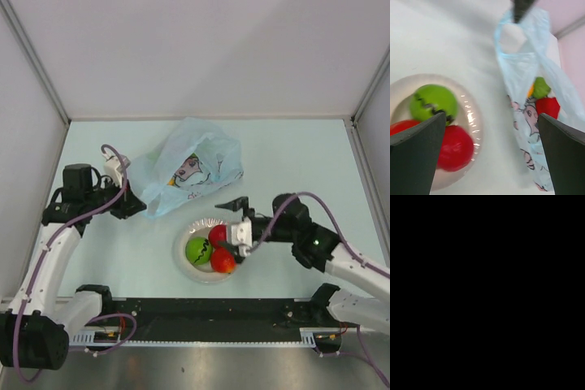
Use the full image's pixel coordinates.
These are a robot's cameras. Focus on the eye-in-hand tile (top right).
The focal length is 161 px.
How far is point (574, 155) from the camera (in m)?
0.084
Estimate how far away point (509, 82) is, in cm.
32.7
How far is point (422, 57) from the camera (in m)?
0.345
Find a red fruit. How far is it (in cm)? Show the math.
Location: (547, 106)
Endpoints: (536, 103), (559, 109)
Size in pixels = √((559 - 536)² + (109 - 103)²) = 24 px
True size ≈ 7.9 cm
Depth = focal length · true size / size in pixels = 161 · 7.9 / 24 = 53.0 cm
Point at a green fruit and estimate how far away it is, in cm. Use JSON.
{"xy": [540, 87], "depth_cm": 52.8}
